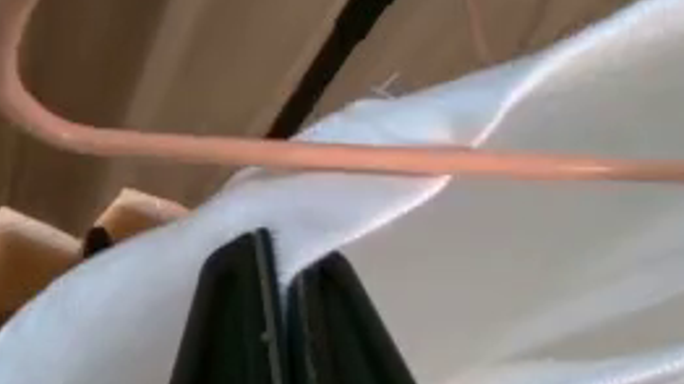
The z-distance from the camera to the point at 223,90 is 112.8 centimetres.
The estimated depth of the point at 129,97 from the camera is 97.3 centimetres.
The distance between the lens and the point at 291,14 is 102.9 centimetres.
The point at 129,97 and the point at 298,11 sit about 22.1 centimetres from each other.
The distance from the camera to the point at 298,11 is 102.8 centimetres.
